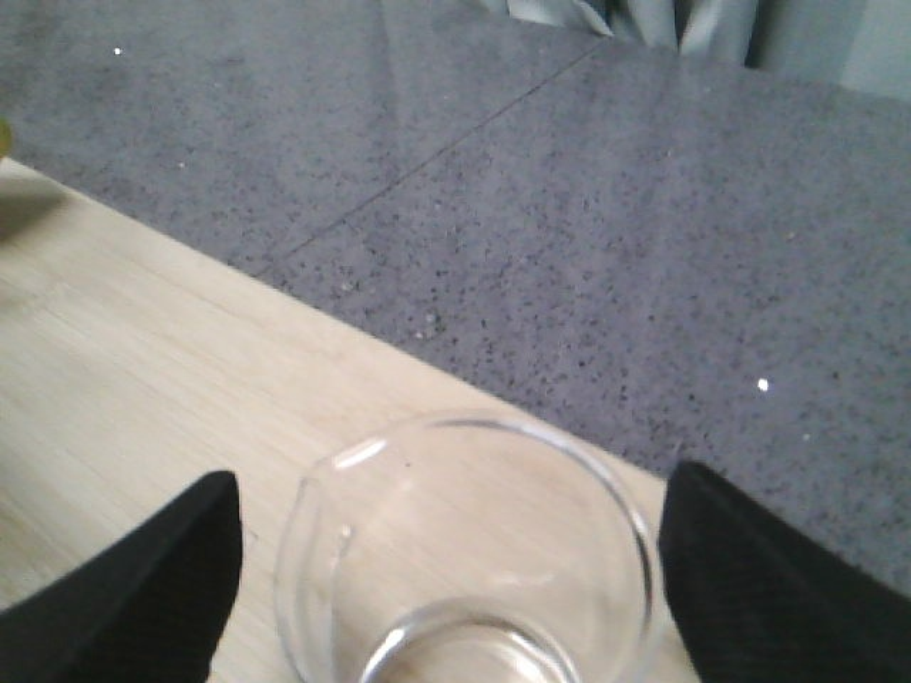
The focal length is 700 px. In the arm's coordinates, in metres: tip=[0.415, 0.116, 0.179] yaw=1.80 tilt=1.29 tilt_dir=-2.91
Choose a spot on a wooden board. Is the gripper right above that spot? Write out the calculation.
Wooden board: pixel (157, 369)
Spot straight below the gripper: (469, 643)
Gap right in the image ≈ -0.087 m
Gap up in the image ≈ 0.081 m
Image right, in the arm's axes = (cos(yaw), sin(yaw)) = (cos(1.80), sin(1.80)) = (-0.227, 0.974)
Image up, in the arm's axes = (-sin(yaw), cos(yaw)) = (-0.974, -0.227)
Move = gap right · image right + gap up · image up = -0.087 · (-0.227, 0.974) + 0.081 · (-0.974, -0.227) = (-0.059, -0.103) m
Goal = tip + move = (0.415, 0.116) + (-0.059, -0.103) = (0.356, 0.013) m
Length of the move = √((-0.059)² + (-0.103)²) = 0.119 m
Lined up (within 0.02 m)? 0.119 ≥ 0.02, so no
